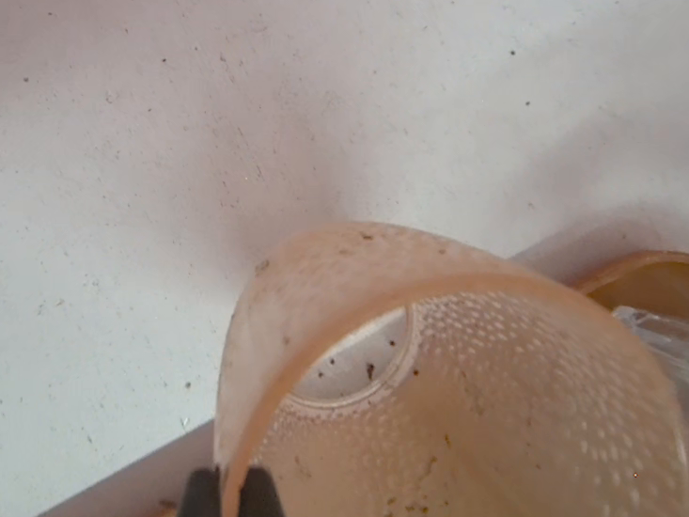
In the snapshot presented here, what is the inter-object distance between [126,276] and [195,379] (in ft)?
0.12

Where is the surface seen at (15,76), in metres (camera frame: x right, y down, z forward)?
(-0.096, -0.049, 0.164)

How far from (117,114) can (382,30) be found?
0.276 feet

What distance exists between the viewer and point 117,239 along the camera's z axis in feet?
0.60

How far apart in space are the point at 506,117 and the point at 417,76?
3.2cm

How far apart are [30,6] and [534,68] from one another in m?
0.16

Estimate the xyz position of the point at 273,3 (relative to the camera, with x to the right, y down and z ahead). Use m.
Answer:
(-0.022, -0.072, 0.182)

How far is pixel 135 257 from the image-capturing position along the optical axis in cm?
18.5

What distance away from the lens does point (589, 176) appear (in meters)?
0.22

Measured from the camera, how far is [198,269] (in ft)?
0.63

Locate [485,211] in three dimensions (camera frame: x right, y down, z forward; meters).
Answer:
(0.042, -0.016, 0.214)

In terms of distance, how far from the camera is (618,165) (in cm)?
22.4

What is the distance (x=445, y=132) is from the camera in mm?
205

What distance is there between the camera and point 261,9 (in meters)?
0.18

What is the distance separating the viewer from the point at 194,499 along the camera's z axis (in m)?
0.09

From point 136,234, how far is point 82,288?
0.073 feet

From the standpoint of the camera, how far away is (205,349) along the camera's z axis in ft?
0.65

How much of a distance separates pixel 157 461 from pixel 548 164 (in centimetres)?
15.1
